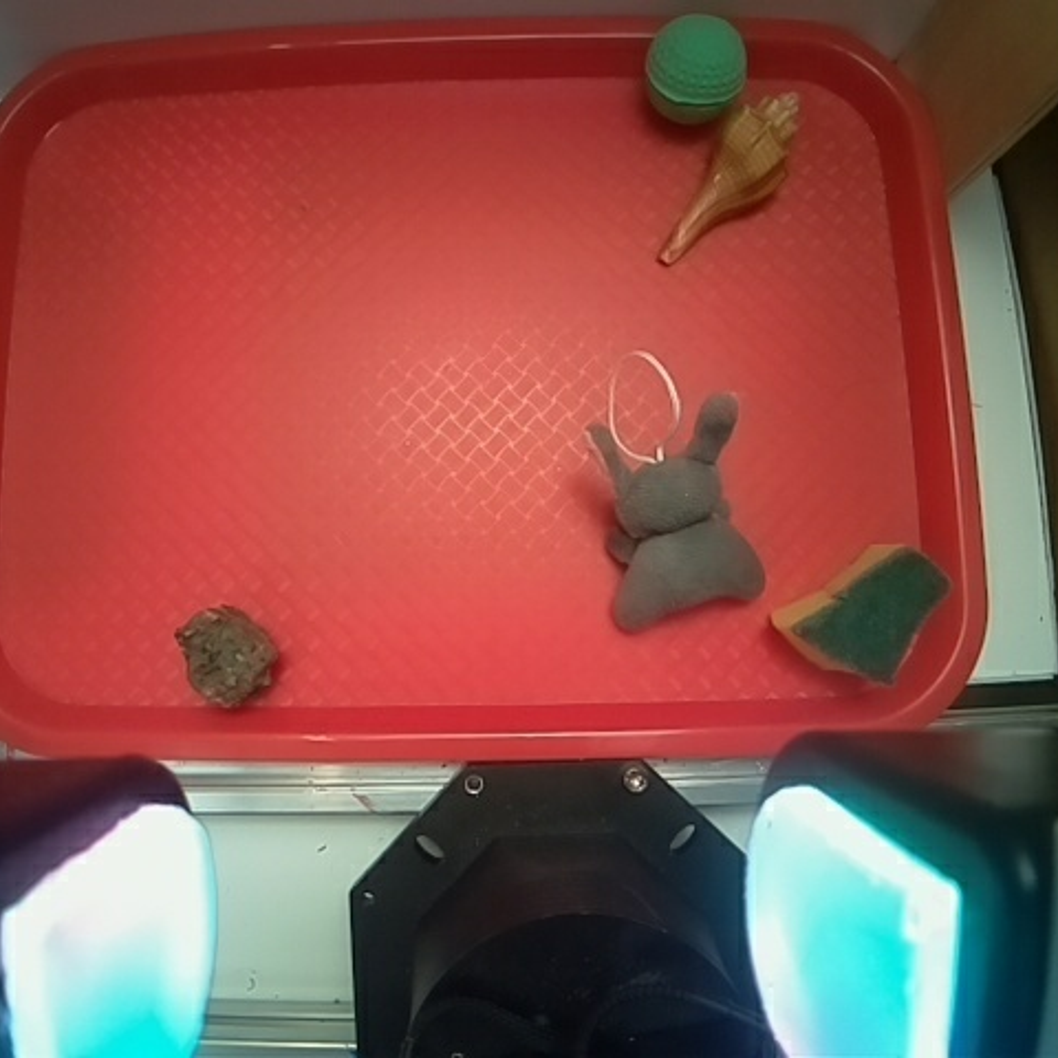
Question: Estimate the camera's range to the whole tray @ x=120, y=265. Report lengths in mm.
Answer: ~301 mm.

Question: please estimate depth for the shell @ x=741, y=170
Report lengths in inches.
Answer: ~10.8 in.

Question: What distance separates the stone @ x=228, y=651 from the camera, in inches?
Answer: ~10.3 in.

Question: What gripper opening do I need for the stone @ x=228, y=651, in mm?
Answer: ~32 mm.

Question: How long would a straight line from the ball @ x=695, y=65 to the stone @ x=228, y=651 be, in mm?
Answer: ~281 mm.

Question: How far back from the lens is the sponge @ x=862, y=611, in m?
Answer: ~0.250 m.

